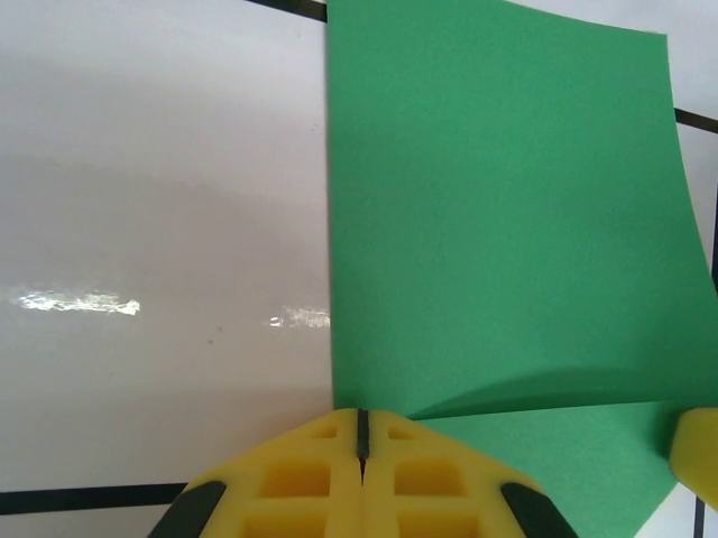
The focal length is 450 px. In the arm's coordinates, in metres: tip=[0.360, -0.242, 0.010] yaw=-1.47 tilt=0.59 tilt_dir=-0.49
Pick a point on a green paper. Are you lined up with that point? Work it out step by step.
Green paper: at (585, 453)
Going straight down, the gripper lands at: (359, 429)
Gap right in the picture ≈ 0.062 m
Gap up in the picture ≈ -0.013 m
Picture right, in the arm's axes = (cos(yaw), sin(yaw)) = (cos(-1.47), sin(-1.47)) = (0.101, -0.995)
Picture up, in the arm's axes = (-sin(yaw), cos(yaw)) = (0.995, 0.101)
Move = gap right · picture right + gap up · picture up = 0.062 · (0.101, -0.995) + (-0.013) · (0.995, 0.101) = (-0.007, -0.063) m
Goal = tip + move = (0.360, -0.242) + (-0.007, -0.063) = (0.353, -0.305) m
Distance to move = √((-0.007)² + (-0.063)²) = 0.063 m
Lined up (within 0.02 m)? 0.063 ≥ 0.02, so no
